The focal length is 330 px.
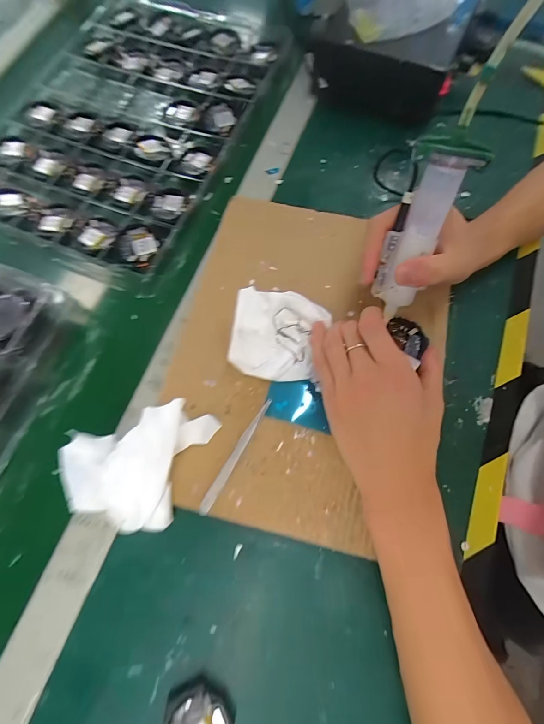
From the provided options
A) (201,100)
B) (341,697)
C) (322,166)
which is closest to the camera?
(341,697)

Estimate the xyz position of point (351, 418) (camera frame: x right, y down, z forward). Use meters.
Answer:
(0.064, 0.045, 0.264)

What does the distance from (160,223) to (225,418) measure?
23.4cm

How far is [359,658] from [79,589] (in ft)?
0.755

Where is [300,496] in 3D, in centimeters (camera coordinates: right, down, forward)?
(2.4, 11.4, 27.8)

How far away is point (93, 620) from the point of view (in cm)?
26.2

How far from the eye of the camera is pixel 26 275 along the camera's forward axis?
333 millimetres

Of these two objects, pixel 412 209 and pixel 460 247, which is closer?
pixel 412 209

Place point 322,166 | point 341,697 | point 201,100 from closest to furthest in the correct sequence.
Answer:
point 341,697, point 322,166, point 201,100

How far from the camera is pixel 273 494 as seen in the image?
0.279m

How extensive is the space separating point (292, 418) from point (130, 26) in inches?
24.35

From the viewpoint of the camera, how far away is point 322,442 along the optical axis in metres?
0.290

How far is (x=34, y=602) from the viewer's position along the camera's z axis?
10.57 inches

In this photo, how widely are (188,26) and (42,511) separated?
68.4 cm

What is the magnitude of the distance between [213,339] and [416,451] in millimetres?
204

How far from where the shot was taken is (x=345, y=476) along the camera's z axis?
0.281m

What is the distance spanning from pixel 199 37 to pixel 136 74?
0.102m

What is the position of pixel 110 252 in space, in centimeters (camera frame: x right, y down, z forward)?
(-17.8, -12.0, 36.2)

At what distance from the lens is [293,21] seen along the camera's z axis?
47.6 centimetres

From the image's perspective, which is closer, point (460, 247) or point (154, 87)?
point (460, 247)

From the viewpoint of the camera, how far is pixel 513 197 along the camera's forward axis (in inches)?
13.45

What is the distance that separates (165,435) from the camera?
276 mm
